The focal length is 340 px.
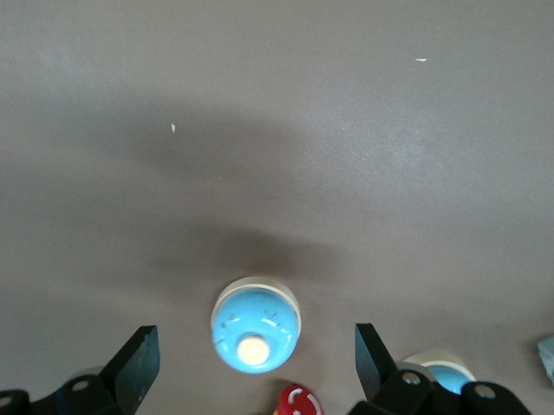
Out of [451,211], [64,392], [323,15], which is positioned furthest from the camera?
[451,211]

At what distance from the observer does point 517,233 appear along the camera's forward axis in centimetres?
22.7

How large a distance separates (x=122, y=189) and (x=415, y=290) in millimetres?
220

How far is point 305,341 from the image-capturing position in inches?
9.90

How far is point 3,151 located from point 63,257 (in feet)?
0.27

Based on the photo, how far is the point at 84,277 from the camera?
0.814 feet

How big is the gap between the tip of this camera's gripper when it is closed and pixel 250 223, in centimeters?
8.7

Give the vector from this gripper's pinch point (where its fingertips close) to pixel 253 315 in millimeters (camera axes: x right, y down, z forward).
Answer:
(-6, 8, 49)

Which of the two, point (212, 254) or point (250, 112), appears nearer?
point (250, 112)

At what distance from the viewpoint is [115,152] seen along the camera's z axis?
22.8 cm

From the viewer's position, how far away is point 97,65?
8.56 inches

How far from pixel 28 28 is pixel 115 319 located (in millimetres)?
208

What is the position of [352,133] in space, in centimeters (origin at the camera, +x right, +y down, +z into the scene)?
(4.8, -4.9, 21.9)

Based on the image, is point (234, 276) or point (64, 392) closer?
point (64, 392)

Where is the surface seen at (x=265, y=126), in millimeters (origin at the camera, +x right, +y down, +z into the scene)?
(-9, -54, 220)

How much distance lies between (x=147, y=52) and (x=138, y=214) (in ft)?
0.36

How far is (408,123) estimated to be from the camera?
0.22 metres

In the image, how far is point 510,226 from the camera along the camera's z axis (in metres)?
0.23

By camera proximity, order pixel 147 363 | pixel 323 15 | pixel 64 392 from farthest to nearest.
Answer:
1. pixel 323 15
2. pixel 147 363
3. pixel 64 392

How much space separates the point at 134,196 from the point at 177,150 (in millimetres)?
45

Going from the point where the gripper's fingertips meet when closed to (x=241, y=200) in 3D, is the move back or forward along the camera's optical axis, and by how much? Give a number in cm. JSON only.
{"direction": "forward", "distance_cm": 6.7}

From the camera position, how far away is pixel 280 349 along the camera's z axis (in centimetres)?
21.4

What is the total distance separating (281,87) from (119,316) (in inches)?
8.07

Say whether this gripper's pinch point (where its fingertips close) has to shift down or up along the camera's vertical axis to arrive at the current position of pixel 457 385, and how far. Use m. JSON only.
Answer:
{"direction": "down", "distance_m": 0.060}

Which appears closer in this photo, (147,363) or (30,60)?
(147,363)

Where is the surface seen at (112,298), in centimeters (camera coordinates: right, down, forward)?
(-12.6, 6.8, 25.1)

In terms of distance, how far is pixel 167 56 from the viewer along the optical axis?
21.4cm
